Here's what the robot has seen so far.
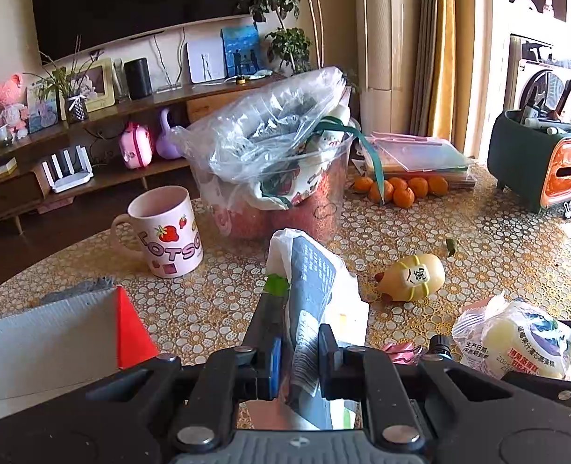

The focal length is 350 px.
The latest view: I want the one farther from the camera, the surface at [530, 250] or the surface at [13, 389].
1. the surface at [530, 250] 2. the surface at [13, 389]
1
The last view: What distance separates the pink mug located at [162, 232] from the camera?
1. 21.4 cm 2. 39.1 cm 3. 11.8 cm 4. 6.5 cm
2
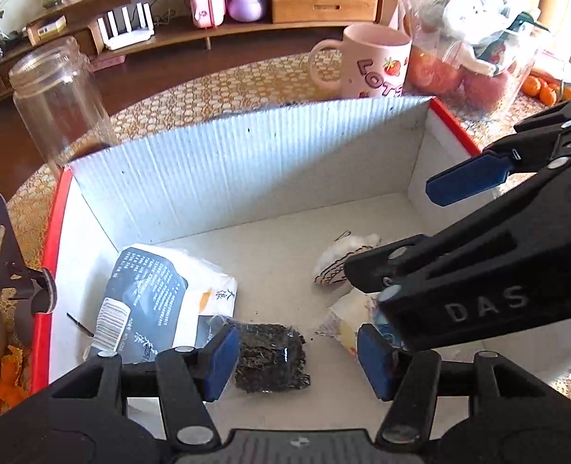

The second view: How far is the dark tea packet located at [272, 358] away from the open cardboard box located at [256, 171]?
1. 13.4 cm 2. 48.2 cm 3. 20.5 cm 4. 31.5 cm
1
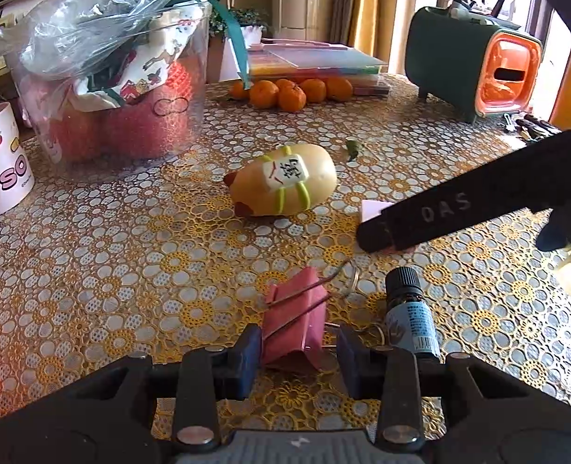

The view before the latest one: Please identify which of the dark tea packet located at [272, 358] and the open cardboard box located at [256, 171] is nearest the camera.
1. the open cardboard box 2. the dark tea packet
2
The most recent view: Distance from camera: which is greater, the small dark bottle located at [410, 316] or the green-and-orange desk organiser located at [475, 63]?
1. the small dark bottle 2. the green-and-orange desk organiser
2
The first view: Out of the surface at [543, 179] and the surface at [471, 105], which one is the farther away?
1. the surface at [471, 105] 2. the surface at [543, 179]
1
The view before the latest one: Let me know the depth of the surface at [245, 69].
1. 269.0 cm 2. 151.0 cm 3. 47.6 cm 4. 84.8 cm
3
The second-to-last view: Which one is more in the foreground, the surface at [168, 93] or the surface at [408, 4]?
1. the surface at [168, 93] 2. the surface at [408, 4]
2
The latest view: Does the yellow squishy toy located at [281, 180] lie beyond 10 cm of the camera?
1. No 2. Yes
2
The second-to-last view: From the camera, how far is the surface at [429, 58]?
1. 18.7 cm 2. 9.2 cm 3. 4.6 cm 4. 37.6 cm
4
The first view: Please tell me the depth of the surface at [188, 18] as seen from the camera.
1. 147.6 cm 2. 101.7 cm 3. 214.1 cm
1
